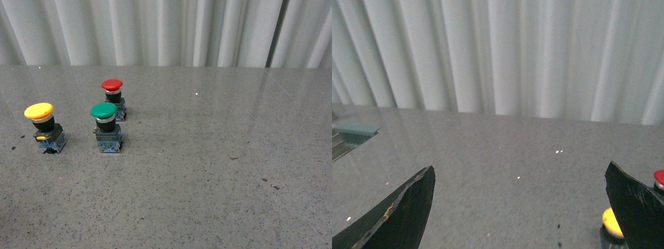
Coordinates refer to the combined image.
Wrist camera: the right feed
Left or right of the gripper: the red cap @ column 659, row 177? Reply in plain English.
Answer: Relative to my fingers, the red cap @ column 659, row 177 is on my right.
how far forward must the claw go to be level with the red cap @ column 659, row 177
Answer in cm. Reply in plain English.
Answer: The red cap @ column 659, row 177 lies ahead of the gripper tips, along the gripper axis, by 15.3 centimeters.
